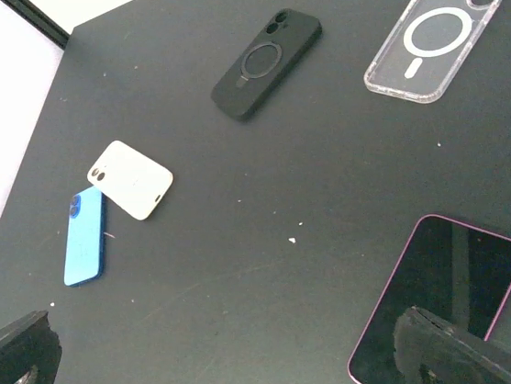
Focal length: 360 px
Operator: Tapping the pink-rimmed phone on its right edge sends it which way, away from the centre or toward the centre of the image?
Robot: Toward the centre.
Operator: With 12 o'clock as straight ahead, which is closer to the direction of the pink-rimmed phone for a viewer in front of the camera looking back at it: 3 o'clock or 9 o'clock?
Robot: 9 o'clock.
